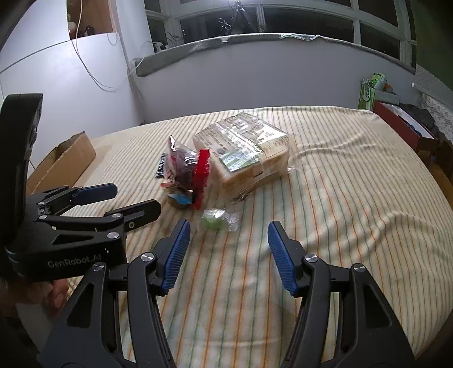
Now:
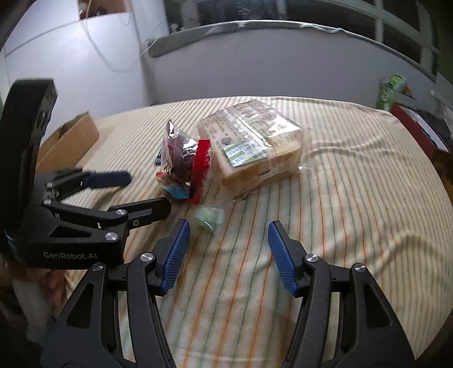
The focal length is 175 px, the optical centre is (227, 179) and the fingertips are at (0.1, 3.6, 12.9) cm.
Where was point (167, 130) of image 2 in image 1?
[169, 143]
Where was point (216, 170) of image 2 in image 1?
[215, 177]
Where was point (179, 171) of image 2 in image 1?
[183, 179]
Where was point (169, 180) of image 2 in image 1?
[174, 189]
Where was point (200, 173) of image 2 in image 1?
[201, 180]
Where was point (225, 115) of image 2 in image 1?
[218, 128]
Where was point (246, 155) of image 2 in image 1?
[240, 161]
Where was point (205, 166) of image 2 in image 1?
[205, 174]
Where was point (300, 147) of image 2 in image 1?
[287, 151]
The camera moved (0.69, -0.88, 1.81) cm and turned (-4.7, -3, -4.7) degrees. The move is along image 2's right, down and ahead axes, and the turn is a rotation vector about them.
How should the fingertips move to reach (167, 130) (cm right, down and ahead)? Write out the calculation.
In image 1: (169, 143)
Lens distortion: small
Corrected for the turn = (169, 143) rotated by (4.7, 3, 4.7) degrees = (182, 124)
Disparity in x = 182 − 167 = 15 px
Pixels from centre = 182 − 227 = -45 px
Depth = (focal length × move right − pixels from centre × move ahead) ÷ disparity = (175 × 0.69 − (-45) × 1.81) ÷ 15 = (120.75 − (-81.45)) ÷ 15 = 202.2 ÷ 15 = 13.5 cm
Right of the camera ≈ -5.0 cm
Down from the camera ≈ -4.1 cm
From the fingertips = (right, down, depth) − fingertips = (-5.0, -4.1, 13.5) − (0.1, 3.6, 12.9) = (-5.1, -7.7, 0.6) cm
Would closing now pinch that exact spot? no
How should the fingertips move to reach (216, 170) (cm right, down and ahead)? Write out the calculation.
In image 1: (215, 177)
Lens distortion: small
Corrected for the turn = (215, 177) rotated by (4.7, 3, 4.7) degrees = (225, 162)
Disparity in x = 225 − 216 = 9 px, too small to triangulate
Depth ≈ 14.0 cm
Right of the camera = (x − centre x) × depth ÷ focal length = (216 − 227) × 14.0 ÷ 175 = -0.9 cm
Down from the camera = (y − centre y) × depth ÷ focal length = (170 − 179) × 14.0 ÷ 175 = -0.7 cm
From the fingertips = (right, down, depth) − fingertips = (-0.9, -0.7, 14.0) − (0.1, 3.6, 12.9) = (-1.0, -4.3, 1.1) cm
Would closing now pinch that exact spot? no
